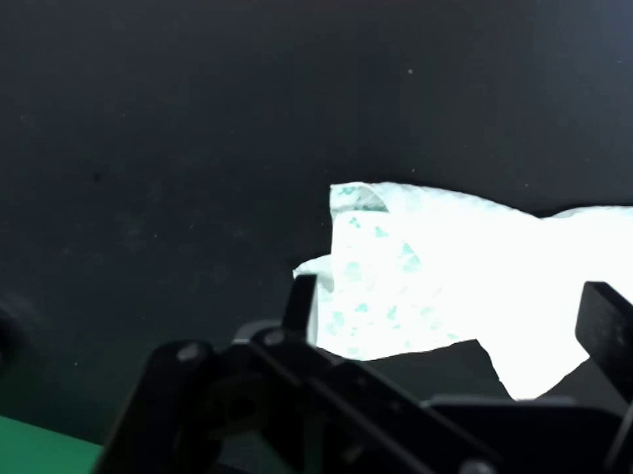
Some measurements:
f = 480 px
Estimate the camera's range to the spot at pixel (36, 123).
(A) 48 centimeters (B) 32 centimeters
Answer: B
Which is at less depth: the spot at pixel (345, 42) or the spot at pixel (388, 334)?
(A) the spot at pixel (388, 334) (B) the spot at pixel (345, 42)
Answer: B
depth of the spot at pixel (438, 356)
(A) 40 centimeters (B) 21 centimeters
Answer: A
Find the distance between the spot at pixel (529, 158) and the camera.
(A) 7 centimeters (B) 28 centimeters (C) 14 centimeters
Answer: B
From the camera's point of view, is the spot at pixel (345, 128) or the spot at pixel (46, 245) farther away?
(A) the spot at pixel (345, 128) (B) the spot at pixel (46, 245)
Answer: B
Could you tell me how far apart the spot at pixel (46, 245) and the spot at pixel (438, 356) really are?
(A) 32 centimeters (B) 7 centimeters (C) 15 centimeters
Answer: A
